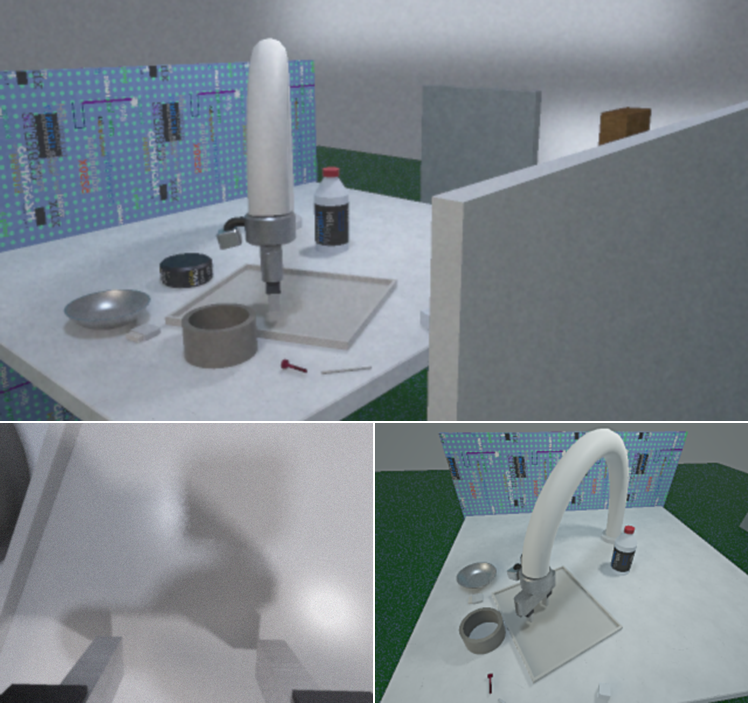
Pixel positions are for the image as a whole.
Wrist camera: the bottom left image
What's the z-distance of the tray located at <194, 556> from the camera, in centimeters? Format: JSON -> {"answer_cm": 10.2}
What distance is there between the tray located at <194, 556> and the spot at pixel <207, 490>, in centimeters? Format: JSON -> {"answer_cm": 2.7}
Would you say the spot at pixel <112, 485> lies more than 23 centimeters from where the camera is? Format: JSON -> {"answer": false}
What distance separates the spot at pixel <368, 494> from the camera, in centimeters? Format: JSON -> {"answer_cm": 9.3}
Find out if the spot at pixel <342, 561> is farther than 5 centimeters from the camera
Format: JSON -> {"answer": true}
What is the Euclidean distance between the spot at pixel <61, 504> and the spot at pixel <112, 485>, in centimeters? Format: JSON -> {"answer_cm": 2.3}
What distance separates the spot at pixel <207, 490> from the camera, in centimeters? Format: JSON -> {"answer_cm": 9.7}
